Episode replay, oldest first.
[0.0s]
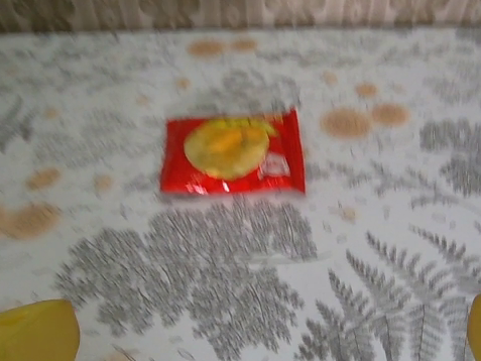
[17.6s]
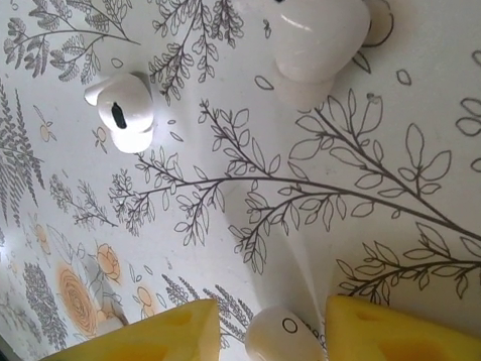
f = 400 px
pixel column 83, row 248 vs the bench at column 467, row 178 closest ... bench at column 467, row 178
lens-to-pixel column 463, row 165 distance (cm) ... 6.4
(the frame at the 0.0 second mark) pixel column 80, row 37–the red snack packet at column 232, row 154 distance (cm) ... 27.9
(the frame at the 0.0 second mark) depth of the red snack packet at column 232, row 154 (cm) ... 27.9
